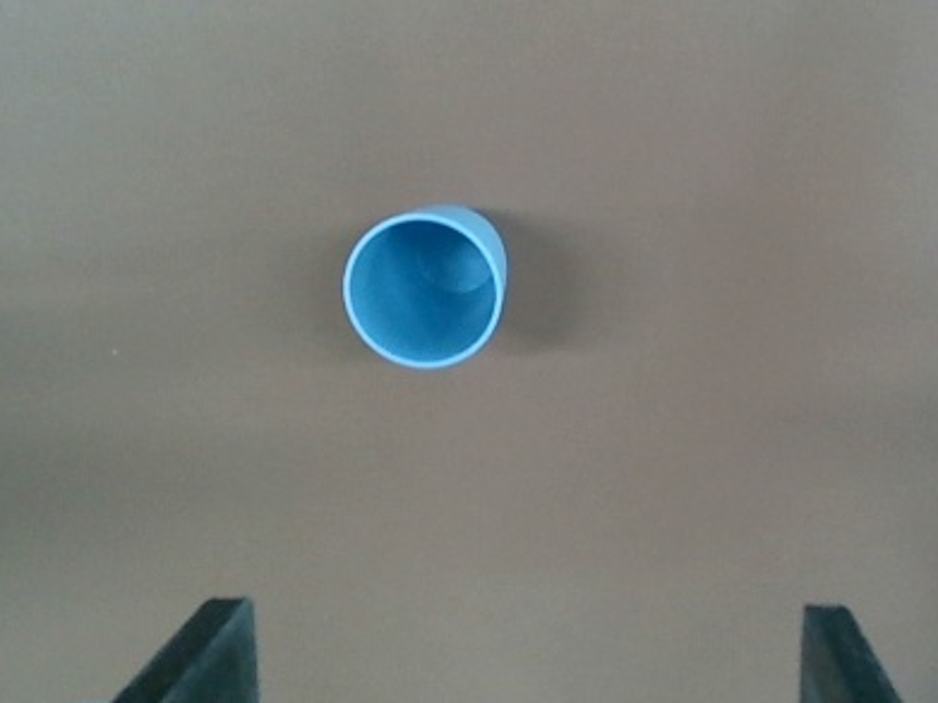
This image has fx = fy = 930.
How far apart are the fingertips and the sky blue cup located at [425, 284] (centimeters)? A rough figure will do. 41 centimetres
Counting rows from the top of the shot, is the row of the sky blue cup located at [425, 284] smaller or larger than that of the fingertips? smaller
